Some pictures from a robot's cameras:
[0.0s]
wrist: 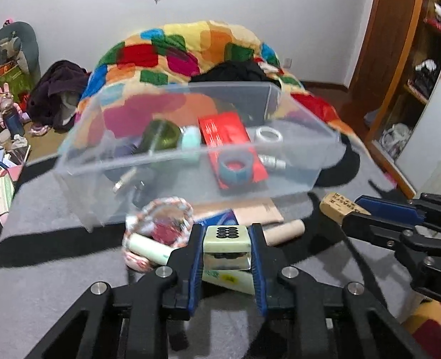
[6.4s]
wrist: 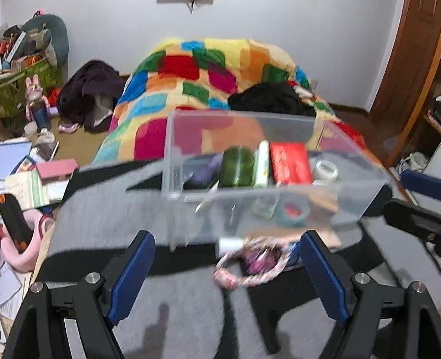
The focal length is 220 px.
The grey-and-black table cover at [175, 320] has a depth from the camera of 0.152 metres.
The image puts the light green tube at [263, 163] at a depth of 0.279 metres.
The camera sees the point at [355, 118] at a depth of 2.037 metres.
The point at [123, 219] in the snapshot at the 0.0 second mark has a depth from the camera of 0.190 metres.
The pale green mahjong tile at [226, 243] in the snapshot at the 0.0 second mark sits 0.106 metres from the camera.
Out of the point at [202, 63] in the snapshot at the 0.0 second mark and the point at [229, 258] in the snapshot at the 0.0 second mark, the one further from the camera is the point at [202, 63] in the snapshot at the 0.0 second mark.
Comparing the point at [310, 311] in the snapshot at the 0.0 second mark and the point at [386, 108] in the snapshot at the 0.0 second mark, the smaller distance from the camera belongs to the point at [310, 311] in the snapshot at the 0.0 second mark.
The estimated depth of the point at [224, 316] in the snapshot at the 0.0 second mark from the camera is 0.137 metres.
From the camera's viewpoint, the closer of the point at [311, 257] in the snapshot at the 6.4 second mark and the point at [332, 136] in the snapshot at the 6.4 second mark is the point at [311, 257] in the snapshot at the 6.4 second mark.
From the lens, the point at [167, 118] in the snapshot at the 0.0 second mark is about 0.294 metres away.
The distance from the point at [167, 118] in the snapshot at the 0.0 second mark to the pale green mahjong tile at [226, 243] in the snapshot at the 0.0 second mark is 0.235 metres.
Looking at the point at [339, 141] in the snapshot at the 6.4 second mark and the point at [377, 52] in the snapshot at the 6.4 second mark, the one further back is the point at [377, 52] in the snapshot at the 6.4 second mark.
